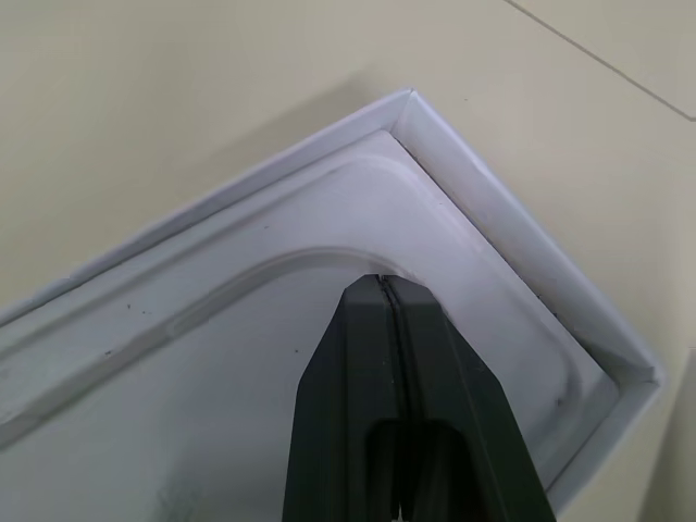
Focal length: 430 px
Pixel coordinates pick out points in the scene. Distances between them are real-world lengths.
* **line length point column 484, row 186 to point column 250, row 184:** 55 mm.
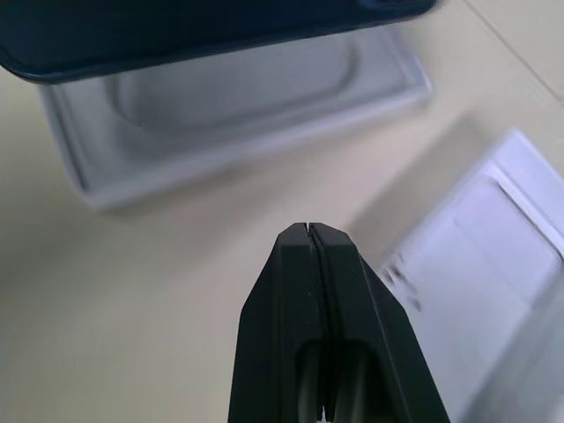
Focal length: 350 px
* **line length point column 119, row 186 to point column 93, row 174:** 11 mm.
